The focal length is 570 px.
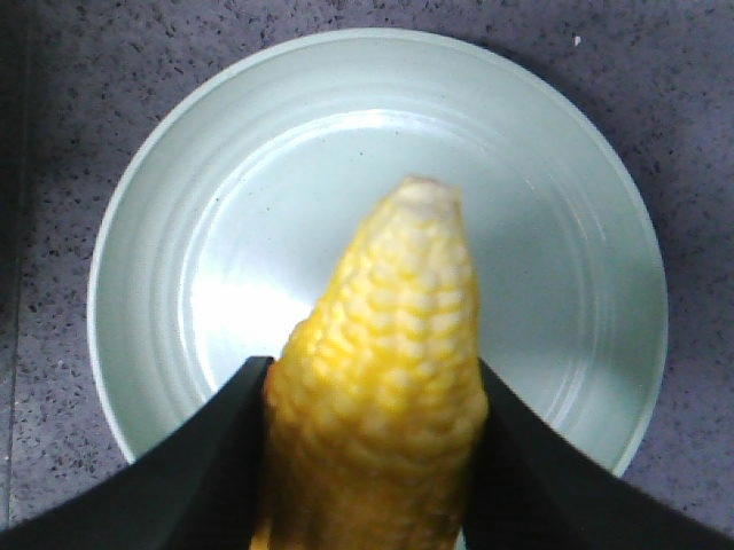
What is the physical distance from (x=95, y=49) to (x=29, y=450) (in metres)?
0.166

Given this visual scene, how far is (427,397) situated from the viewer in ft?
0.288

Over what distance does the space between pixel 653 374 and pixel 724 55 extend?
12.0cm

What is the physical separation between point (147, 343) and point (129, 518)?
0.163 meters

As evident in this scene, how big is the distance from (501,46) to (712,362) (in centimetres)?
14.4

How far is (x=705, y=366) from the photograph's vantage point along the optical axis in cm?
21.9

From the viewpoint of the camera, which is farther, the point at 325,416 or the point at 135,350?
the point at 135,350

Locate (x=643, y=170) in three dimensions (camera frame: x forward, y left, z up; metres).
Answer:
(0.214, -0.104, 0.033)

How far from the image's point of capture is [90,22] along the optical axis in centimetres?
22.2

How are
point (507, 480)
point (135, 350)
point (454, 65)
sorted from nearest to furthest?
point (507, 480) → point (454, 65) → point (135, 350)

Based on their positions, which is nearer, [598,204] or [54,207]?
[598,204]

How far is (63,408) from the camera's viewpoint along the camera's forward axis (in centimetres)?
23.5

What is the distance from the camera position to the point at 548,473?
0.248 feet

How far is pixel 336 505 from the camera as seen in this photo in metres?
0.093

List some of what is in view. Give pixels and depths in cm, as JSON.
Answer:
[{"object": "pale green plate", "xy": [231, 172], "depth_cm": 21.0}]

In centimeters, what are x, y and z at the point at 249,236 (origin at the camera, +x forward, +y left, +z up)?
(21.6, 4.4, 0.8)

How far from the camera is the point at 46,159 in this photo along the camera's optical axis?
0.228 metres

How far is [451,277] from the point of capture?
8.6 cm
